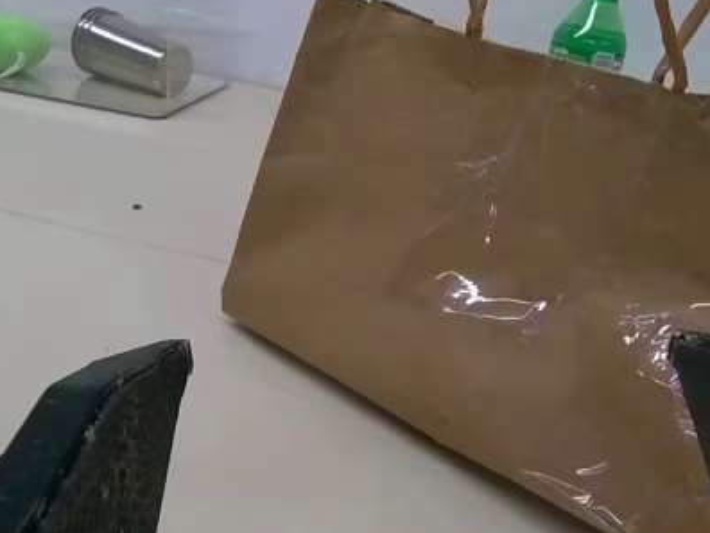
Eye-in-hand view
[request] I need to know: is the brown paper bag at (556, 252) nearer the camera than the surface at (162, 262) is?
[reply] Yep
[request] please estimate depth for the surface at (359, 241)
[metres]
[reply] 0.271 m
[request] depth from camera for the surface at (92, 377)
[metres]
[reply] 0.081 m
